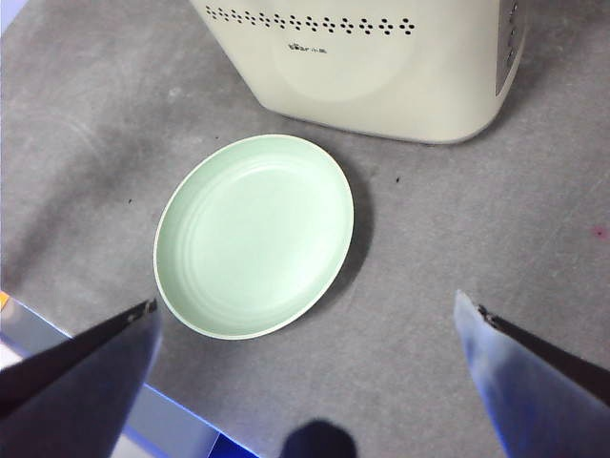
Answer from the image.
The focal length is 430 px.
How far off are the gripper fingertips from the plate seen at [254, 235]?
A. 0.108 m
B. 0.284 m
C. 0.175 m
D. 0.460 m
B.
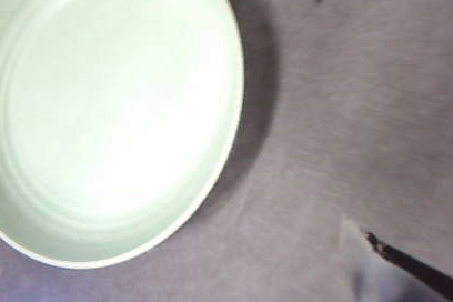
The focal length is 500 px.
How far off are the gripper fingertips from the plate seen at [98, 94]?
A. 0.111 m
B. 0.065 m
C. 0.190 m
C.
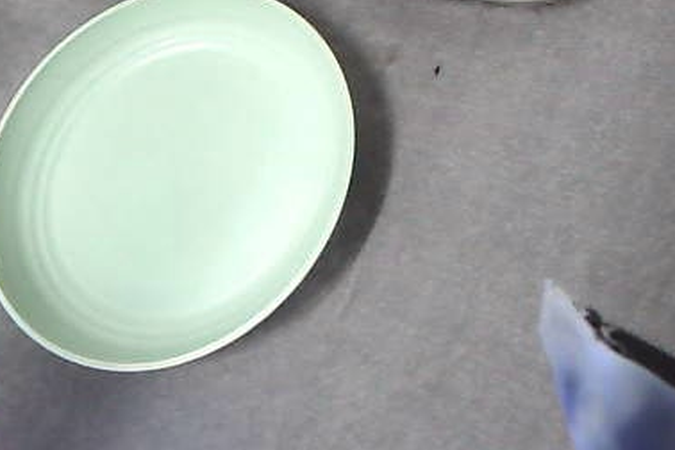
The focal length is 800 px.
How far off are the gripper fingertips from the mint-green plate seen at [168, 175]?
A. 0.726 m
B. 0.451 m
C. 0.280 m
C.
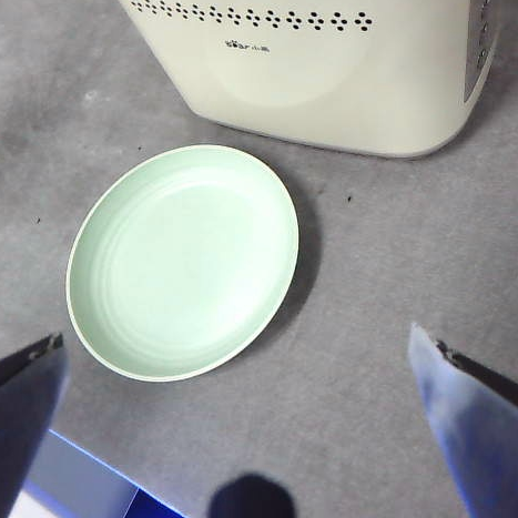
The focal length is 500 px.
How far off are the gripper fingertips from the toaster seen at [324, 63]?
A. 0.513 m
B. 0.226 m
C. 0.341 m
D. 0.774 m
B.
